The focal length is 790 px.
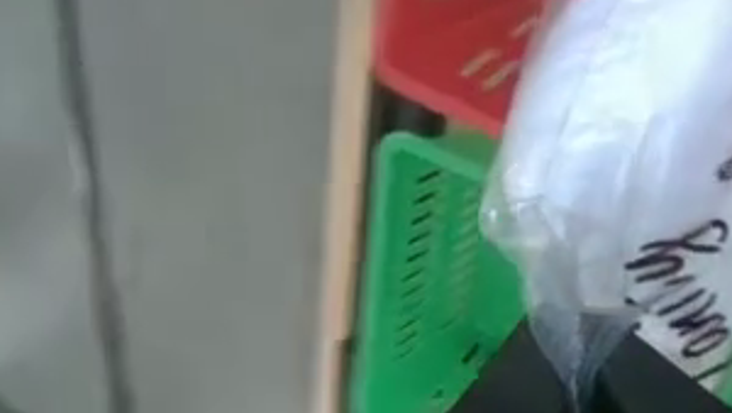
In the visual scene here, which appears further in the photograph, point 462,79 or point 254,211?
point 254,211

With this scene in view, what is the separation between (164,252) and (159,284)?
12.6 centimetres

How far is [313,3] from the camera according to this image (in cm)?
146.2

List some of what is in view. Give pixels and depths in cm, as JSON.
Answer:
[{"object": "white plastic-wrapped packet", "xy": [657, 120], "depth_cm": 9.5}]

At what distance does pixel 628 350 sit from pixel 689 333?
0.03 m

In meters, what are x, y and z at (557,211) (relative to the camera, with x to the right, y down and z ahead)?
(0.024, 0.001, 0.095)

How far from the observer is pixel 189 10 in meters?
1.69

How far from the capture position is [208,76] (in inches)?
68.46

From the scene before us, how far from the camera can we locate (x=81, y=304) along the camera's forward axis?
2.55 meters

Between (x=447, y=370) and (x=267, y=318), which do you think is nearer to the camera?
(x=447, y=370)

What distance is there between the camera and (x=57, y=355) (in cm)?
281.8

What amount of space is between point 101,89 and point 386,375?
1888 millimetres

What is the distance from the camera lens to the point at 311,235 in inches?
69.36

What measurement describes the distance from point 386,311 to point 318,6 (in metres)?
1.29

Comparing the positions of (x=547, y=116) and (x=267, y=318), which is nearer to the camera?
(x=547, y=116)

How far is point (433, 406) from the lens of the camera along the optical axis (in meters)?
0.26

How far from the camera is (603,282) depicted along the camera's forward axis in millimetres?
96

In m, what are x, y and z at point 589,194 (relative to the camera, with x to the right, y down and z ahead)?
(0.028, -0.001, 0.095)
